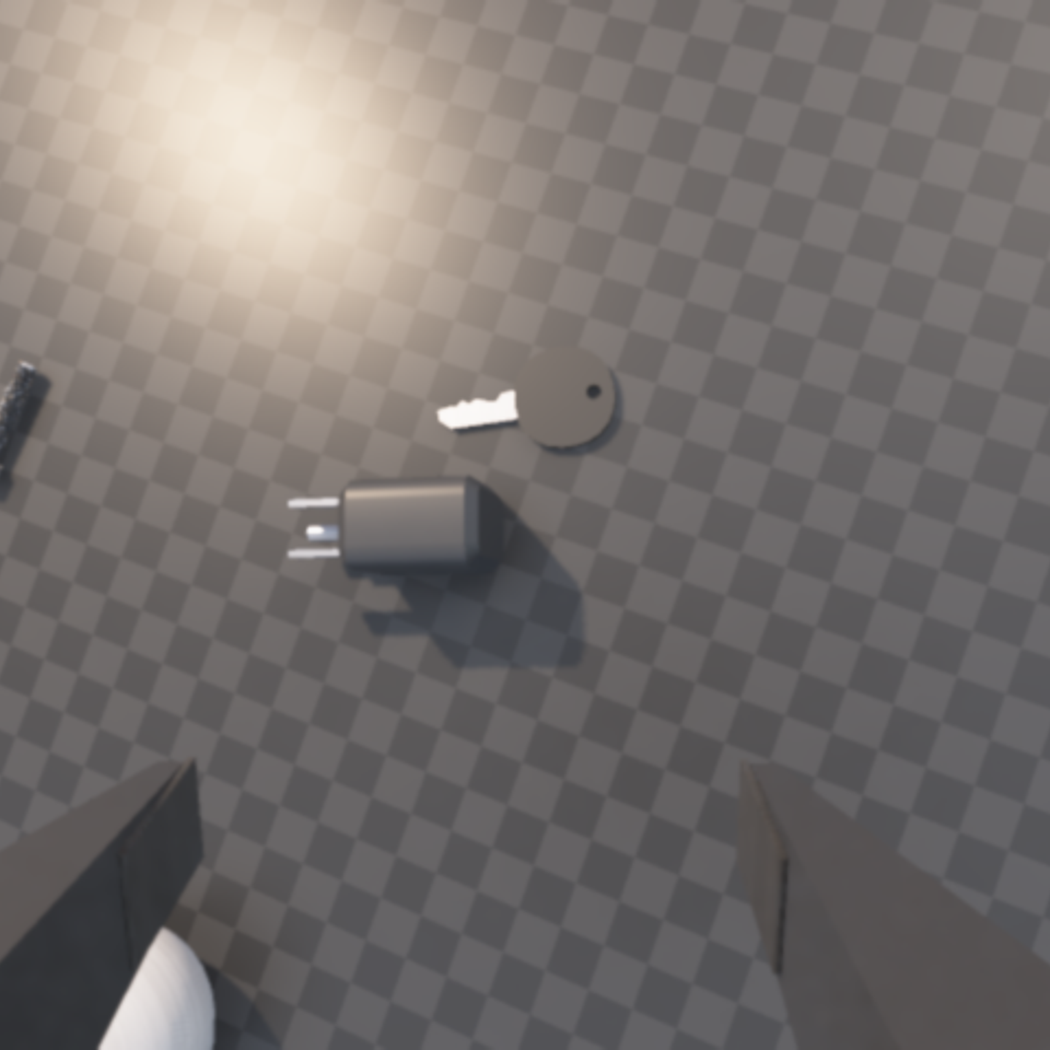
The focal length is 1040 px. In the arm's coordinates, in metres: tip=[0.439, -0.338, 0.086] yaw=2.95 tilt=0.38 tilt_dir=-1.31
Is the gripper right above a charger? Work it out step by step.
Charger: pixel (412, 526)
Where the gripper would land: (596, 718)
Error right in the picture: about -0.040 m
Error up in the picture: about 0.047 m
Picture right, in the arm's axes = (cos(yaw), sin(yaw)) = (cos(2.95), sin(2.95)) = (-0.982, 0.190)
Picture up, in the arm's axes = (-sin(yaw), cos(yaw)) = (-0.190, -0.982)
Move = error right * picture right + error up * picture up = -0.040 * (-0.982, 0.190) + 0.047 * (-0.190, -0.982) = (0.030, -0.054) m
Goal = tip + move = (0.439, -0.338) + (0.030, -0.054) = (0.469, -0.392) m
Length of the move = sqrt(0.030^2 + (-0.054)^2) = 0.062 m
Lined up (within 0.02 m)? 0.062 >= 0.02, so no
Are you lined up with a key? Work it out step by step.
Key: pixel (550, 399)
Where the gripper would land: (596, 718)
Error right in the picture: about -0.012 m
Error up in the picture: about 0.083 m
Picture right, in the arm's axes = (cos(yaw), sin(yaw)) = (cos(2.95), sin(2.95)) = (-0.982, 0.190)
Picture up, in the arm's axes = (-sin(yaw), cos(yaw)) = (-0.190, -0.982)
Move = error right * picture right + error up * picture up = -0.012 * (-0.982, 0.190) + 0.083 * (-0.190, -0.982) = (-0.004, -0.084) m
Goal = tip + move = (0.439, -0.338) + (-0.004, -0.084) = (0.435, -0.422) m
Length of the move = sqrt((-0.004)^2 + (-0.084)^2) = 0.084 m
Lined up (within 0.02 m)? 0.084 >= 0.02, so no
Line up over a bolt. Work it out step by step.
Bolt: pixel (1, 429)
Where the gripper would land: (596, 718)
Error right in the picture: about -0.172 m
Error up in the picture: about 0.080 m
Picture right, in the arm's axes = (cos(yaw), sin(yaw)) = (cos(2.95), sin(2.95)) = (-0.982, 0.190)
Picture up, in the arm's axes = (-sin(yaw), cos(yaw)) = (-0.190, -0.982)
Move = error right * picture right + error up * picture up = -0.172 * (-0.982, 0.190) + 0.080 * (-0.190, -0.982) = (0.154, -0.111) m
Goal = tip + move = (0.439, -0.338) + (0.154, -0.111) = (0.593, -0.449) m
Length of the move = sqrt(0.154^2 + (-0.111)^2) = 0.190 m
Lined up already (within 0.02 m)? 0.190 >= 0.02, so no
